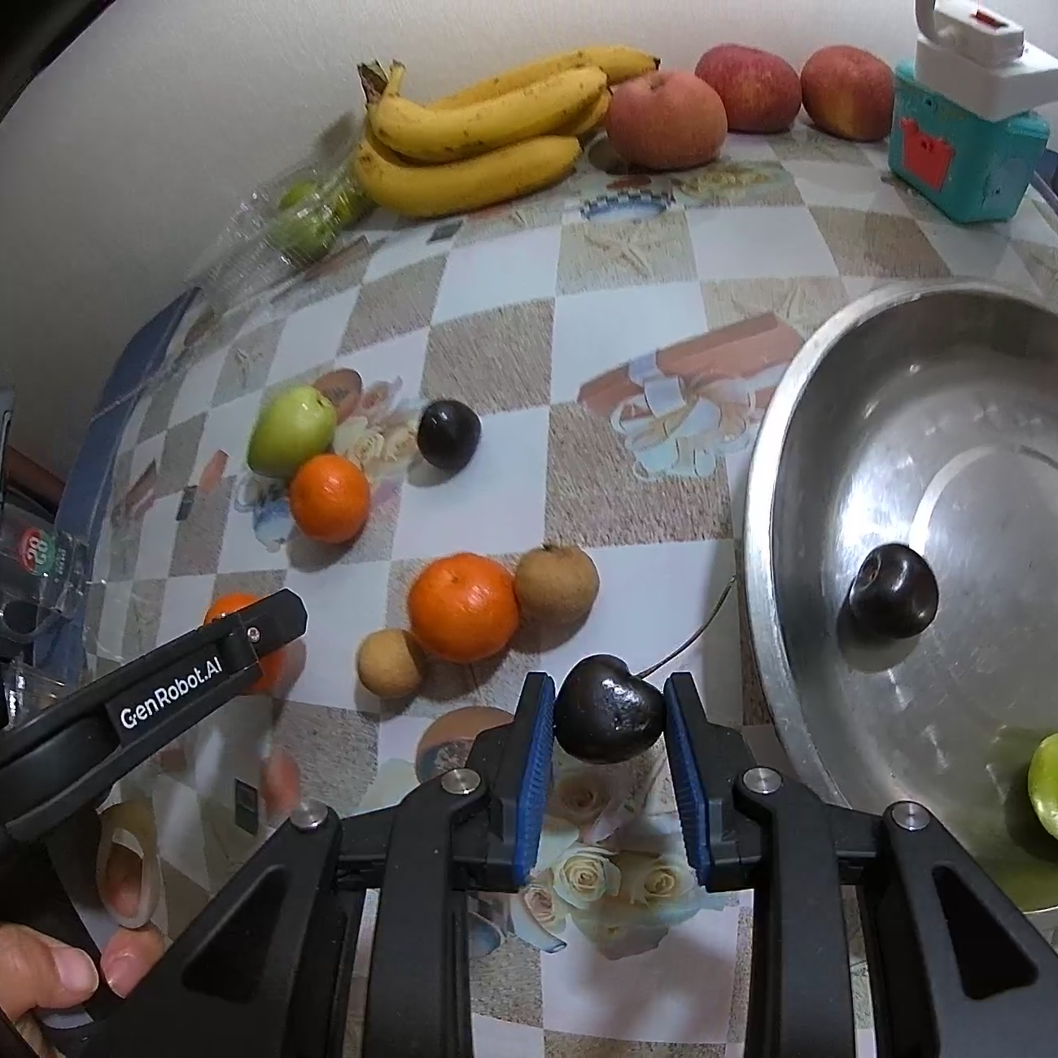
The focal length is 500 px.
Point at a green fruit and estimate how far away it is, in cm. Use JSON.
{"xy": [295, 427], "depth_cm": 19.5}
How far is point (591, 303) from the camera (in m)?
0.208
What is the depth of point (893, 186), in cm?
20.2
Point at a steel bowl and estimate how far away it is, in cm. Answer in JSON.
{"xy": [964, 424], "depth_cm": 15.6}
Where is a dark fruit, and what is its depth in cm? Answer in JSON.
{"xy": [607, 714], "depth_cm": 11.5}
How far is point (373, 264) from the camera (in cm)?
26.5
